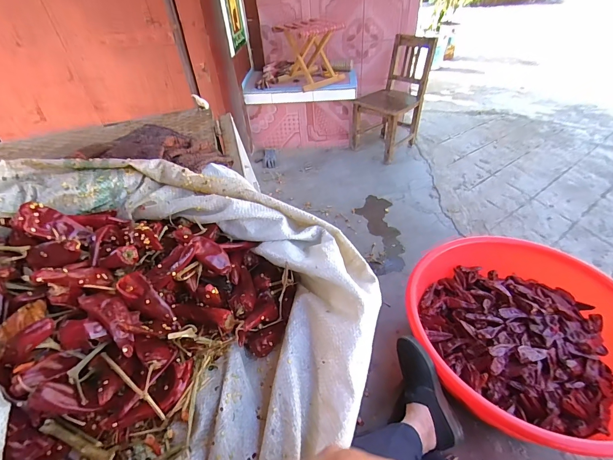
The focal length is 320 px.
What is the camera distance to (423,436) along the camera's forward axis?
66.3cm

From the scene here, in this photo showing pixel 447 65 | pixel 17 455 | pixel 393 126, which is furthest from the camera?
pixel 447 65

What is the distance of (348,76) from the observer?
1.493 m

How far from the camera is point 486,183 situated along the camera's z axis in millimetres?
1346

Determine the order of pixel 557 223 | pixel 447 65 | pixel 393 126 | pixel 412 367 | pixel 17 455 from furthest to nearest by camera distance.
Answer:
1. pixel 447 65
2. pixel 393 126
3. pixel 557 223
4. pixel 412 367
5. pixel 17 455

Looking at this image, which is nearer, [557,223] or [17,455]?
[17,455]

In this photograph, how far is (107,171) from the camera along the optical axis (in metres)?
0.465

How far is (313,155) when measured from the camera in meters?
1.738

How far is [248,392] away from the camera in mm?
357

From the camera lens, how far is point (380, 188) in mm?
1486

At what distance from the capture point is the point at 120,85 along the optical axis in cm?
143.3

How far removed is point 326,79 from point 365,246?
78.6 centimetres

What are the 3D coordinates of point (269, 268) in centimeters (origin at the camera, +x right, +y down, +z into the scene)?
(-5.2, 5.4, 46.1)

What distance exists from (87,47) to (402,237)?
4.819ft

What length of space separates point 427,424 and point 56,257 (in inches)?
28.60

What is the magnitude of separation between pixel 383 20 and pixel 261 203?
1.307 metres

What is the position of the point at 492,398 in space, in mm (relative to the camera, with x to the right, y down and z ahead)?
(434, 392, 756)

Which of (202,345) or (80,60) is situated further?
(80,60)

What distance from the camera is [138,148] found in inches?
22.32

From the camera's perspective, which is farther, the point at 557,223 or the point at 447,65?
the point at 447,65

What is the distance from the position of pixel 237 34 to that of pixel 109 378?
1502mm

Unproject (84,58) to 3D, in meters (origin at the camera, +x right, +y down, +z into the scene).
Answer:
(-0.913, -0.705, 1.333)

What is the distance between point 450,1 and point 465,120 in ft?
2.295
